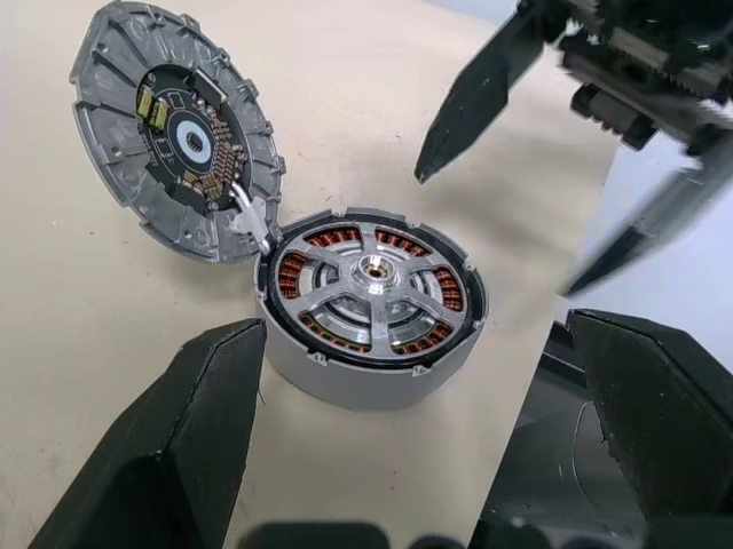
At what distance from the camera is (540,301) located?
21.1 cm

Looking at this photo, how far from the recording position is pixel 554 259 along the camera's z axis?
0.235m

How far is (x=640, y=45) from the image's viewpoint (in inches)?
5.58

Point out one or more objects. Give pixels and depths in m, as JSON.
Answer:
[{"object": "silver lid", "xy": [115, 114], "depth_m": 0.120}, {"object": "motor housing", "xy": [172, 138], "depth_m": 0.141}]

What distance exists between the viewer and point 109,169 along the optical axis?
11.4cm

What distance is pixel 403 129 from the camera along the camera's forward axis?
30.3 centimetres

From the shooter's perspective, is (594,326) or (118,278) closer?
(594,326)

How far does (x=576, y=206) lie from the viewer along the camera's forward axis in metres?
0.275

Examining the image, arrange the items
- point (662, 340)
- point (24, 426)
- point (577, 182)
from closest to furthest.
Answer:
point (662, 340), point (24, 426), point (577, 182)

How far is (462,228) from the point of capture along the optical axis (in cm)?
23.8

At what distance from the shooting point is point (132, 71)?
0.128 meters

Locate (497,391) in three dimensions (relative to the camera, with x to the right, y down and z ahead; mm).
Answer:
(50, 44, 172)

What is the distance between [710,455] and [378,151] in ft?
0.788

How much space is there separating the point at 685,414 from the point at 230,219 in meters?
0.135

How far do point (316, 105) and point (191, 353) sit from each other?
25.9 cm

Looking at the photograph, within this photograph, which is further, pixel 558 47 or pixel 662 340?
pixel 558 47

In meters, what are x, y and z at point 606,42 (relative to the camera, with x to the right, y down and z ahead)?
(0.082, -0.080, 0.153)

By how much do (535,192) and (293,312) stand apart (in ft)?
0.631
